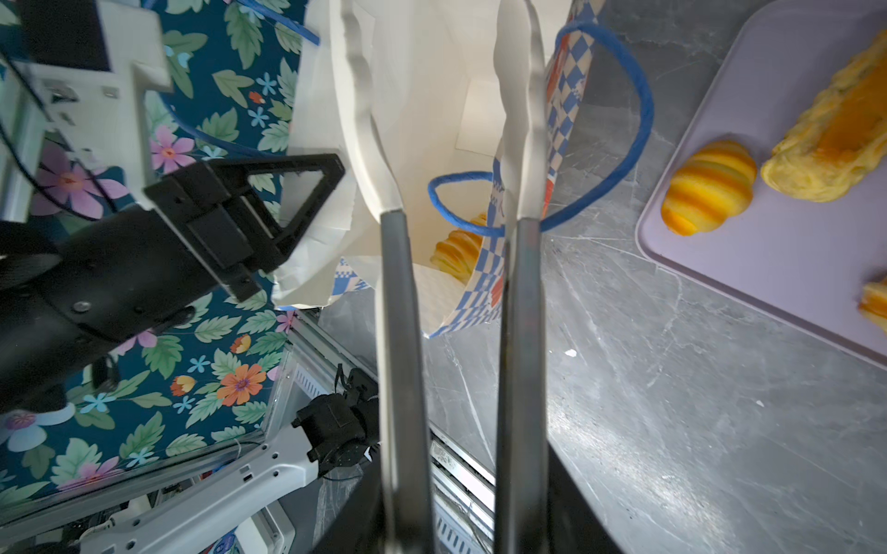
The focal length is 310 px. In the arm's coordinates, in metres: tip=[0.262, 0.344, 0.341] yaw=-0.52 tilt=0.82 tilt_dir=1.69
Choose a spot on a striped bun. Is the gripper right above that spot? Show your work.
Striped bun: pixel (706, 189)
Going straight down, the gripper lands at: (609, 351)
Error right in the picture ≈ 0.102 m
Error up in the picture ≈ 0.148 m
Picture right, in the arm's axes = (cos(yaw), sin(yaw)) = (cos(-0.52), sin(-0.52)) = (0.868, -0.497)
Picture up, in the arm's axes = (-sin(yaw), cos(yaw)) = (0.497, 0.868)
Move = error right × picture right + error up × picture up = 0.102 × (0.868, -0.497) + 0.148 × (0.497, 0.868) = (0.162, 0.078) m
New position = tip + move = (0.262, 0.344) + (0.162, 0.078) = (0.424, 0.422) m
Distance to move = √(0.162² + 0.078²) = 0.180 m
Lined up (within 0.02 m)? 0.180 ≥ 0.02, so no
